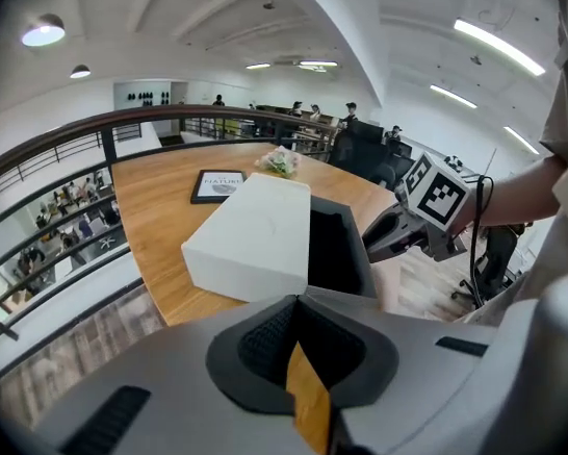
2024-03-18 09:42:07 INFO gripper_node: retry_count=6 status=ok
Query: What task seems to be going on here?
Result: Someone seems to be opening or closing a box with hand-held grippers.
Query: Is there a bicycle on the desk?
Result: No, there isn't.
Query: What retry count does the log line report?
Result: The log line reports a retry count of 6.
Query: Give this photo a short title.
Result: Opening a box on a wooden desk
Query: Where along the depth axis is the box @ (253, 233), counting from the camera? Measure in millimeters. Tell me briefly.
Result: It's roughly 200 mm from the lens.
